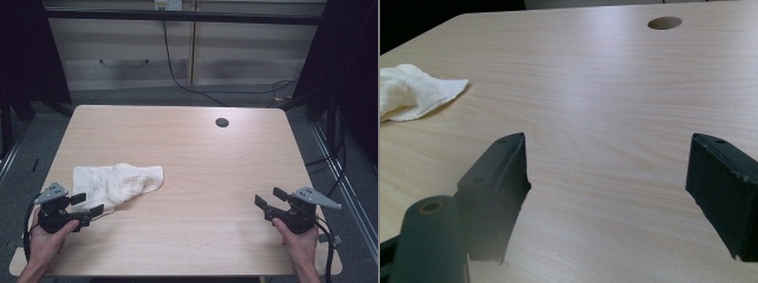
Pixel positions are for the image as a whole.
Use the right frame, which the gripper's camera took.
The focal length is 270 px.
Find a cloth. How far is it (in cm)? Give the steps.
Pixel: (384, 98)
Endpoints: (386, 68), (398, 121)
Size in the image = sqrt((398 - 386)**2 + (121 - 68)**2) = 54 px
Physical size ~ 7.0 cm
Distance from the camera = focal length * physical size / size in the image = 270 * 7.0 / 54 = 35.0 cm
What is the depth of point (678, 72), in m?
0.289
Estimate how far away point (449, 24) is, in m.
0.643
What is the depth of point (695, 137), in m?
0.095
